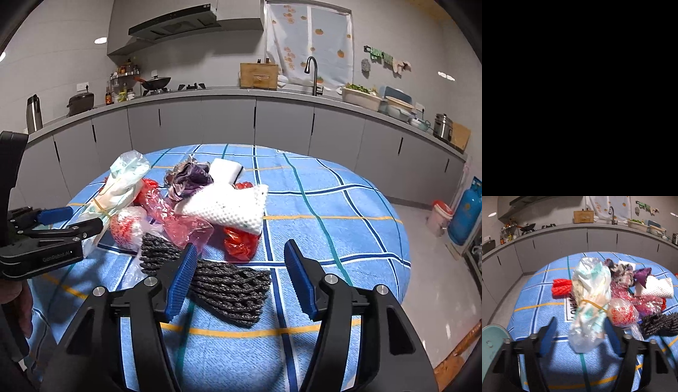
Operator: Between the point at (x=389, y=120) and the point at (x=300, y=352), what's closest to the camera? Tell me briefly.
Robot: The closer one is the point at (x=300, y=352).
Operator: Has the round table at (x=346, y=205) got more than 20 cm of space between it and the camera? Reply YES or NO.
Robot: YES
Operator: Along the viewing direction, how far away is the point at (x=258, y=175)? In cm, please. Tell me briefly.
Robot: The point at (x=258, y=175) sits about 36.3 cm away.
